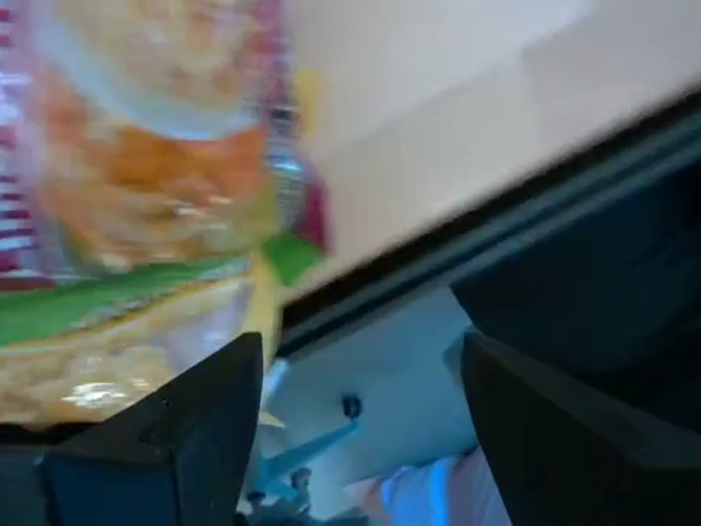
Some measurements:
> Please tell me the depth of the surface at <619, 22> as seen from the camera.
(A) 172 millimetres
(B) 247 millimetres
A
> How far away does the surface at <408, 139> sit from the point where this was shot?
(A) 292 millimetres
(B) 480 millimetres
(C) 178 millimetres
C
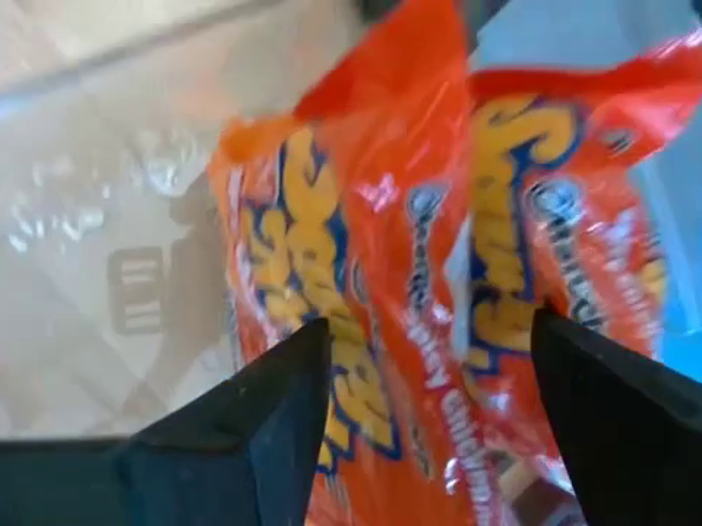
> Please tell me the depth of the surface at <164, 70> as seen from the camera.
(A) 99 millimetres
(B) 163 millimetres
B
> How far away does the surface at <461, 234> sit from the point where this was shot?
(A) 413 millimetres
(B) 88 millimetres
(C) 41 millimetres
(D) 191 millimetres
B
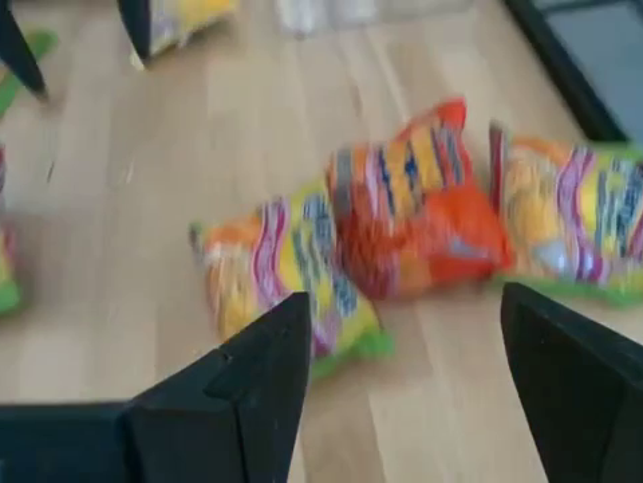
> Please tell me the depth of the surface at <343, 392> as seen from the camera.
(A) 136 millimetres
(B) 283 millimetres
B
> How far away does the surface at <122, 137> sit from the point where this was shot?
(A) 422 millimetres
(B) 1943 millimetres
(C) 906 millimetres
A
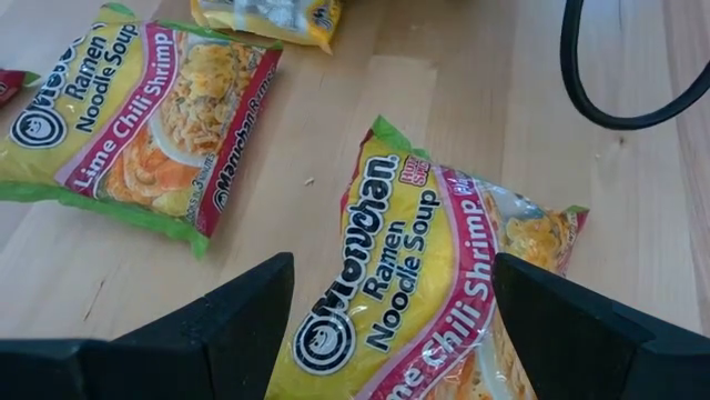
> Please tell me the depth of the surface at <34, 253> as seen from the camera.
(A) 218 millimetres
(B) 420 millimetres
A
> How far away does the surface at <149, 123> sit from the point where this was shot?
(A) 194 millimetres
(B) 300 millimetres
A
